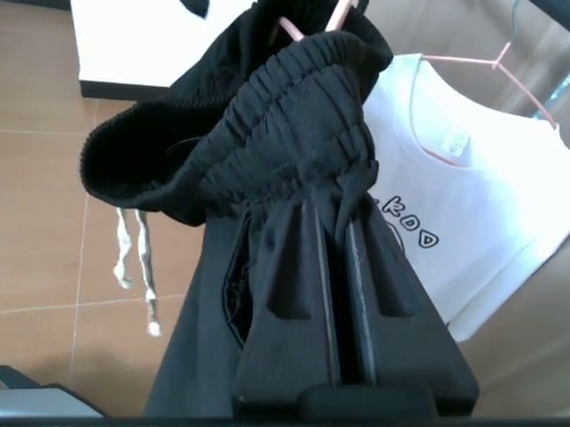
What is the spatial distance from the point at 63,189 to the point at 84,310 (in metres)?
0.508

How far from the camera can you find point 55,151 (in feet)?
5.065

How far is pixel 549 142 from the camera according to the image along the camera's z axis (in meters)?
0.513

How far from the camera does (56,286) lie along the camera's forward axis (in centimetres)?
120.7

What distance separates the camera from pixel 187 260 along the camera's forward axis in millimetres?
1401

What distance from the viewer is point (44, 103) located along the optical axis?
1.706 metres

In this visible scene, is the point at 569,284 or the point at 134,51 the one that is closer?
the point at 569,284

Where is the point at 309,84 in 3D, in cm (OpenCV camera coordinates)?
(0.9, -4.4, 13.0)

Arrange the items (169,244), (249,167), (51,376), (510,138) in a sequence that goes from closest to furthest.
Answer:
(249,167), (510,138), (51,376), (169,244)

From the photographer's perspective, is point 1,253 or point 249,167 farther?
point 1,253

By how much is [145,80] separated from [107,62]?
18.0 cm

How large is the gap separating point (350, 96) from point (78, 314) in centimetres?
127.6

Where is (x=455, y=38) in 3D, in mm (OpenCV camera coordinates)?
(328, -337, 716)

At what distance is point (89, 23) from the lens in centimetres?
176.4

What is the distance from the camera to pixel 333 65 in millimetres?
130

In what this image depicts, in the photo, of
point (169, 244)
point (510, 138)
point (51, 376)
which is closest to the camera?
point (510, 138)

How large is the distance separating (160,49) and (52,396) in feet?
5.090

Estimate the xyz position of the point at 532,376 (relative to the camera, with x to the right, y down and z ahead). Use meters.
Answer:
(0.436, 0.287, 0.645)

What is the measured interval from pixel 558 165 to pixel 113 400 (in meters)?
1.167

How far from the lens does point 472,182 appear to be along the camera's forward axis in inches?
23.16

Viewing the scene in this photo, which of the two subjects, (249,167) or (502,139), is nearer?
(249,167)

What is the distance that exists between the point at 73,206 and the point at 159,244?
342 mm

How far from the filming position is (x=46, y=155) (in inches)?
59.88
